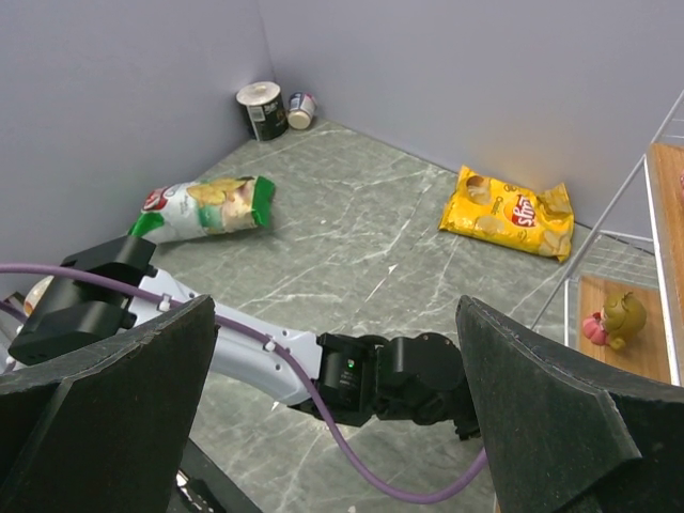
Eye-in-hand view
**Which direction, left or right, aligns the end effector with the small toy at 618,317?**
right

**How far does the arm still need to advance before the fingertips are even with the small toy at 618,317 in centimetres? Number only.**
11

